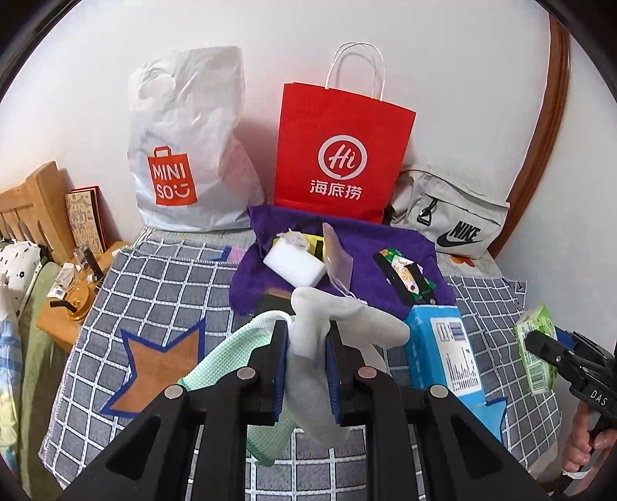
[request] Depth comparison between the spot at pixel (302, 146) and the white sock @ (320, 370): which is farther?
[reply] spot at pixel (302, 146)
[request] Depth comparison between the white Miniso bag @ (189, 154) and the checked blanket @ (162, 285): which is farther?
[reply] checked blanket
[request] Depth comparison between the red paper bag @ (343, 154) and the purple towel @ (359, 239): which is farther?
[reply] purple towel
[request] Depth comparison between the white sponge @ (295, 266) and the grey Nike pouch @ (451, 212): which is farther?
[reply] grey Nike pouch
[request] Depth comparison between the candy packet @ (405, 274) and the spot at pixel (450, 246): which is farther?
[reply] spot at pixel (450, 246)
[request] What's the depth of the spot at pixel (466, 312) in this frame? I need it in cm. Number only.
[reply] 36.5
